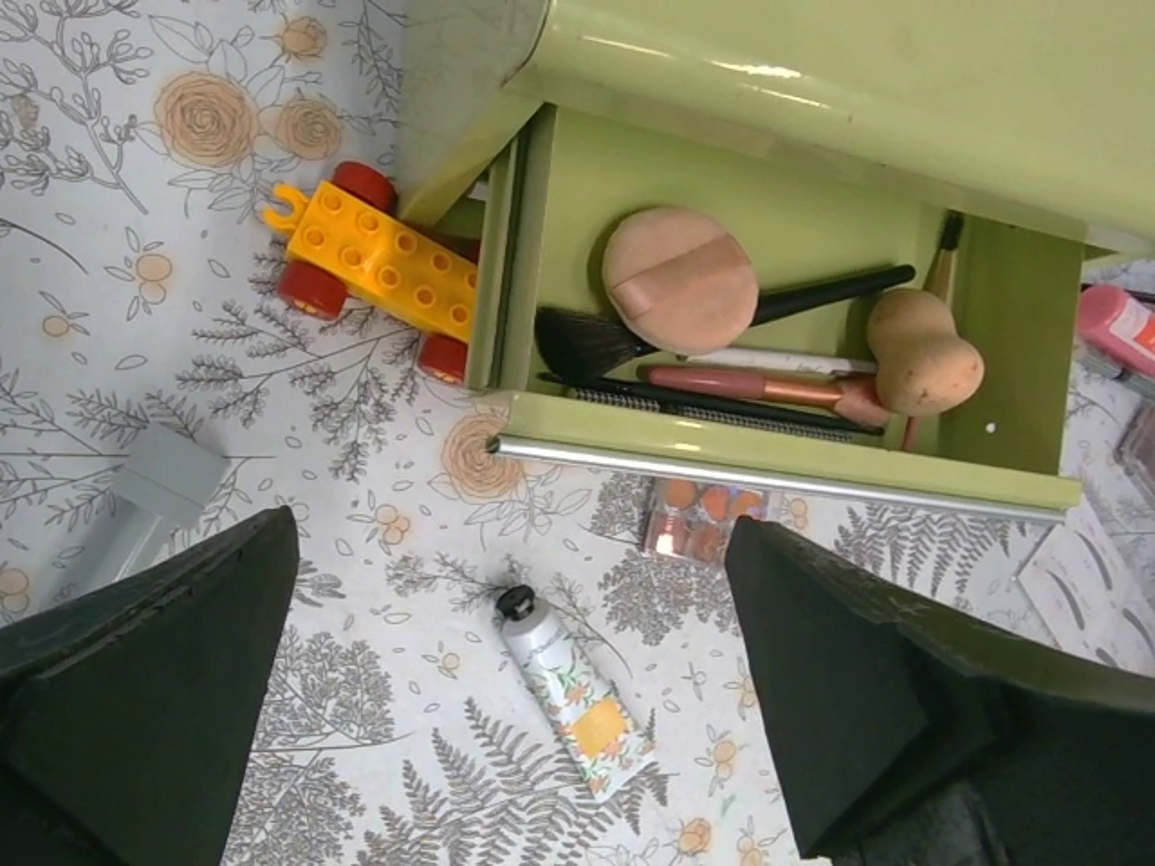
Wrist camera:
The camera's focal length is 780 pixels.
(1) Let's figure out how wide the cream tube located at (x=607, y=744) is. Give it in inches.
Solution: 1.1 in.
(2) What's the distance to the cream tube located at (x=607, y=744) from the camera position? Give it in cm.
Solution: 36.2 cm.
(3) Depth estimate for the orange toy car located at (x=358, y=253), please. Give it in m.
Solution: 0.306 m.
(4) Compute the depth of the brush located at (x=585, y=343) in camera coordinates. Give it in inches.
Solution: 10.7 in.
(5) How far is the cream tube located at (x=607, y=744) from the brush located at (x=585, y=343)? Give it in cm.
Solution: 19.9 cm.
